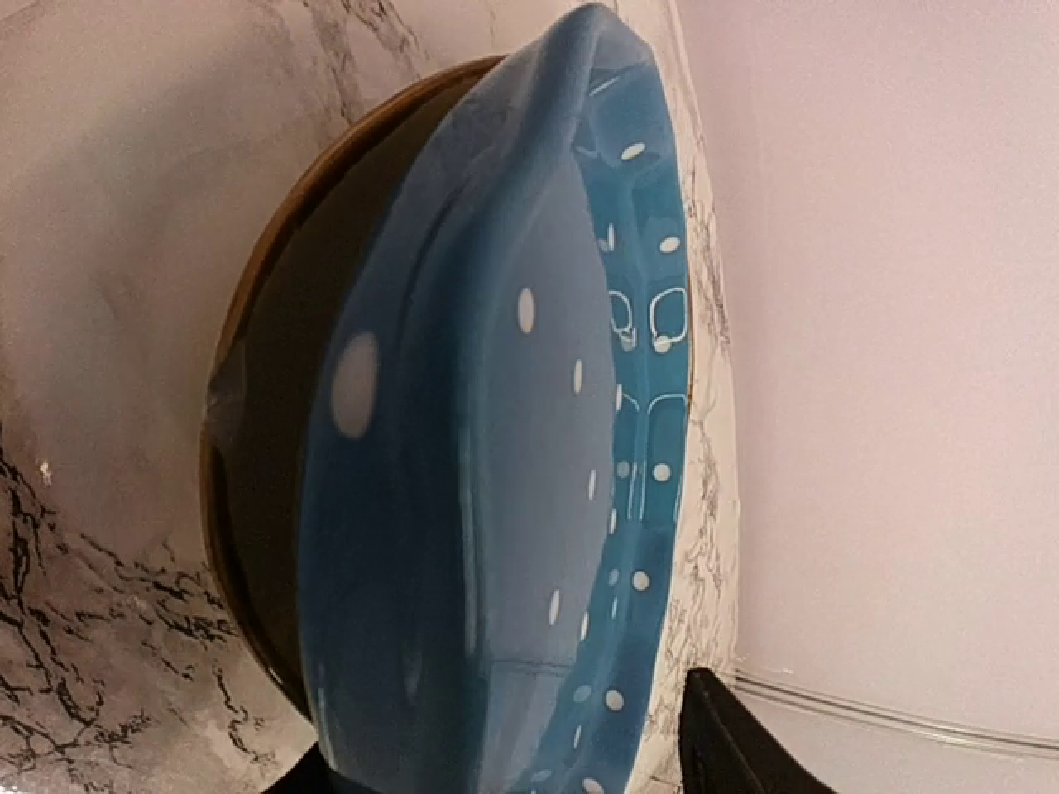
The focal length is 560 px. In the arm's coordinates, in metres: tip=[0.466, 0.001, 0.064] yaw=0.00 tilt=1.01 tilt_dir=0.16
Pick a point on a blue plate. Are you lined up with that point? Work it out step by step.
Blue plate: pixel (469, 301)
Spot straight below the gripper: (339, 595)
Error right in the picture ≈ -0.020 m, ignoring height (the point only appears right of the landing spot because of the viewpoint)
Error up in the picture ≈ 0.073 m
Picture right, in the arm's axes = (cos(yaw), sin(yaw)) = (cos(0.00), sin(0.00)) = (1.000, 0.000)
Picture up, in the arm's axes = (-sin(yaw), cos(yaw)) = (0.000, 1.000)
Move = error right * picture right + error up * picture up = -0.020 * (1.000, 0.000) + 0.073 * (0.000, 1.000) = (-0.020, 0.073) m
Goal = tip + move = (0.466, 0.001) + (-0.020, 0.073) = (0.446, 0.074) m
Distance to move = sqrt((-0.020)^2 + 0.073^2) = 0.076 m
Lined up (within 0.02 m)? 0.076 >= 0.02, so no
